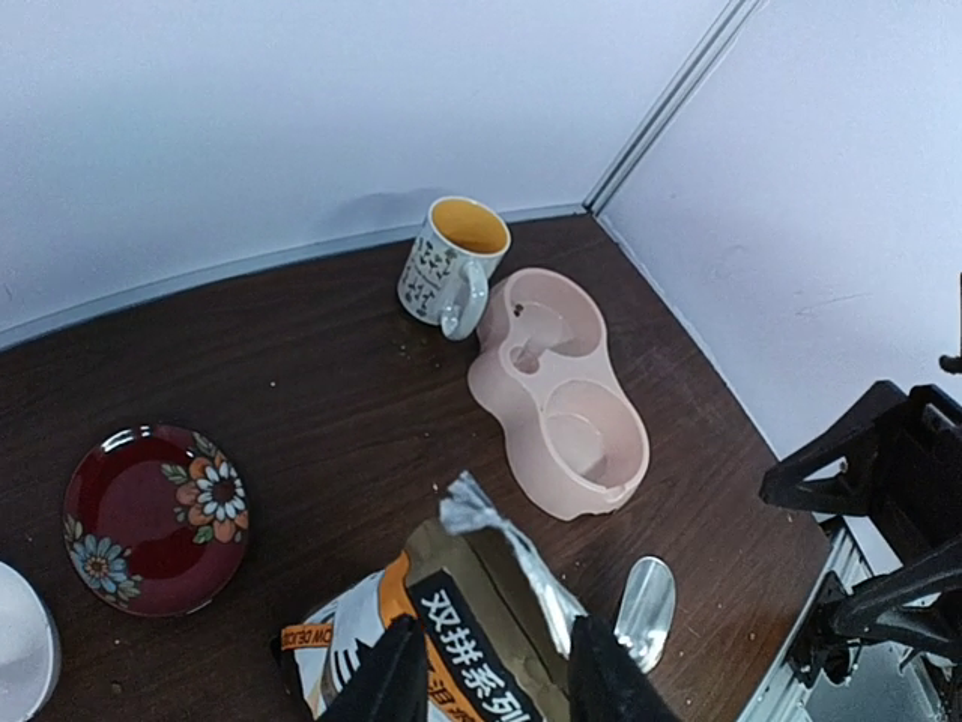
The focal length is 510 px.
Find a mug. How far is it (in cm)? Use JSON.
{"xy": [459, 289], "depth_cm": 49.6}
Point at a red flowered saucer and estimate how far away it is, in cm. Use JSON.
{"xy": [155, 504], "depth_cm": 33.0}
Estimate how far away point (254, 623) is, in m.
0.33
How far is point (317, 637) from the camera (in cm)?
21.7
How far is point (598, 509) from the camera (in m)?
0.48
